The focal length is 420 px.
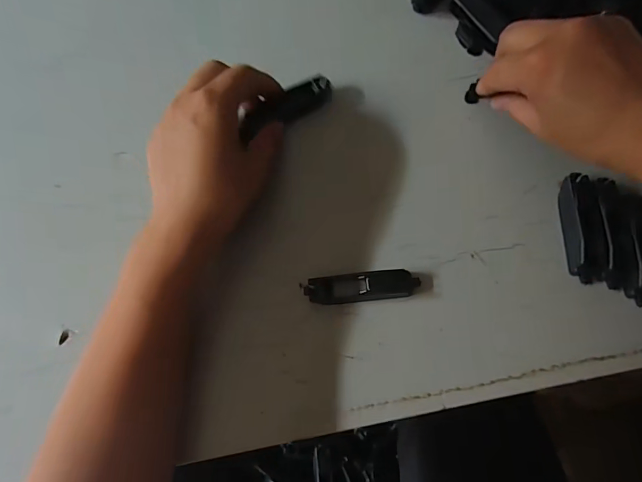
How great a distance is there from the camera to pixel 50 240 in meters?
0.304

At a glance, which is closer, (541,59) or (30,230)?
(541,59)

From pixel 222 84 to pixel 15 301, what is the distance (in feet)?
0.655

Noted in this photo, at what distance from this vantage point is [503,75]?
262 millimetres

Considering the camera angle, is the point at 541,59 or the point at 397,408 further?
the point at 397,408

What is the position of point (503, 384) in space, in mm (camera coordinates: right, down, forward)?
(120, 95, 267)

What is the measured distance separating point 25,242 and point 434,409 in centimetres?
30.0

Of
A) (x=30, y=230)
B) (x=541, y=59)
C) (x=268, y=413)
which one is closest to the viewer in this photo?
(x=541, y=59)

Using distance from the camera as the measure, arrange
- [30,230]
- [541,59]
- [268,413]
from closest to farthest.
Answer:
1. [541,59]
2. [268,413]
3. [30,230]

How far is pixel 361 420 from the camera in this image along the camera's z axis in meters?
0.262

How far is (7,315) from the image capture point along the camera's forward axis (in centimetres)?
28.2

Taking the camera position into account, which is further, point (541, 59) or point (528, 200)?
point (528, 200)

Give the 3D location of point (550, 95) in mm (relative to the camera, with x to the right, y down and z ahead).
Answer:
(127, -80, 235)

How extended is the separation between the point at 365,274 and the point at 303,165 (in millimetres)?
93

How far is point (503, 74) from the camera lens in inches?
10.27

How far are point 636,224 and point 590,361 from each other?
0.321 feet

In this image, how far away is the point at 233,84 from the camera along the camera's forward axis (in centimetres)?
26.2

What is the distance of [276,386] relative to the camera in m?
0.267

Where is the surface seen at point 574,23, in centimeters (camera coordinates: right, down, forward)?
(13.8, -11.7, 23.2)

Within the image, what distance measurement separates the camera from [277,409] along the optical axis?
10.37 inches

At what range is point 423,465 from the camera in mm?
396

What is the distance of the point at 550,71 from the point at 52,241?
1.102ft

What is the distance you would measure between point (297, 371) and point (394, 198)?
14.0cm
